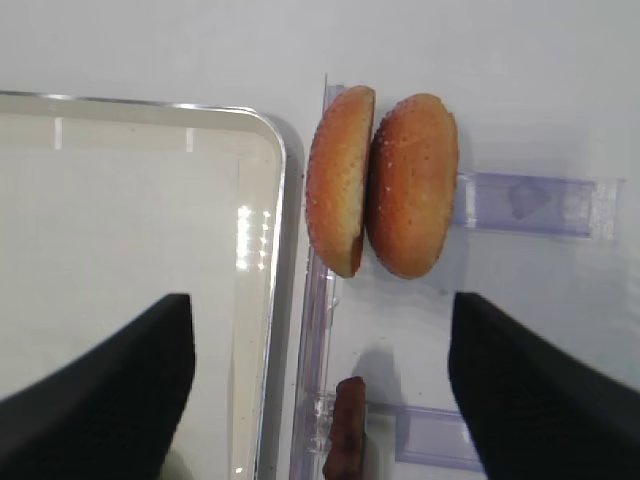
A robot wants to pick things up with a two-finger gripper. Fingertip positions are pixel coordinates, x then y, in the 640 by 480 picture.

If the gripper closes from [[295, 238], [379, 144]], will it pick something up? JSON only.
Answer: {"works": false, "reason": "slips"}

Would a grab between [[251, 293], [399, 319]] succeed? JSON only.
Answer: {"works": false, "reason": "misses"}

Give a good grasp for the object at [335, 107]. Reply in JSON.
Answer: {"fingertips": [[285, 176], [390, 184]]}

